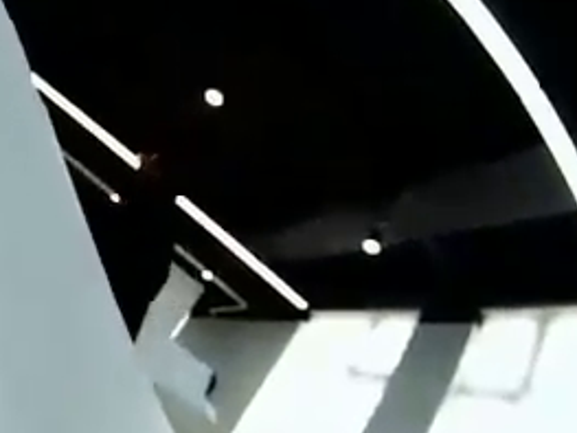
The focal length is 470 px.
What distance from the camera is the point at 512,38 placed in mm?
1582

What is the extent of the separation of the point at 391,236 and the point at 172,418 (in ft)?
9.424

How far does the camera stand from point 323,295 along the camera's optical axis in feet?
15.953

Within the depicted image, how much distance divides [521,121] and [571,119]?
0.292m

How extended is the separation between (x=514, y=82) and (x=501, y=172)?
910 mm

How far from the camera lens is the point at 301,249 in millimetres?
4345

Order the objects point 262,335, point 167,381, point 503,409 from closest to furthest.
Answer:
1. point 167,381
2. point 503,409
3. point 262,335

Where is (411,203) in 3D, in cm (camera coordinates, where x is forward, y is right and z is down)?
(311.8, 85.0, -10.2)

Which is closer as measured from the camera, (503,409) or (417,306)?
(503,409)

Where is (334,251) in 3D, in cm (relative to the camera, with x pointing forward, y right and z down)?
(408.9, 41.1, 30.3)

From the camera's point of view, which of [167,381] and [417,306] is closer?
[167,381]

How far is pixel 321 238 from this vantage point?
13.185ft

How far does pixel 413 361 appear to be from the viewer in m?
3.525

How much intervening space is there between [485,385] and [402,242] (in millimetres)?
1243

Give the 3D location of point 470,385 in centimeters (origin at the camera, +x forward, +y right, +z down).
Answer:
(295.1, 133.7, 113.1)

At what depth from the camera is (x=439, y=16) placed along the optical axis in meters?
2.009

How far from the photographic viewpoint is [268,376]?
15.551ft

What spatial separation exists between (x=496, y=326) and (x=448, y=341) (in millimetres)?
422

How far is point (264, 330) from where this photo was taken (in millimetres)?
5528

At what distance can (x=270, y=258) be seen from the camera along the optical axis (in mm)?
4768

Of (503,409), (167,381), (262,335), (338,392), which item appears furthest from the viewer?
(262,335)

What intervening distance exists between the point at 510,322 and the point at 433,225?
0.947 m
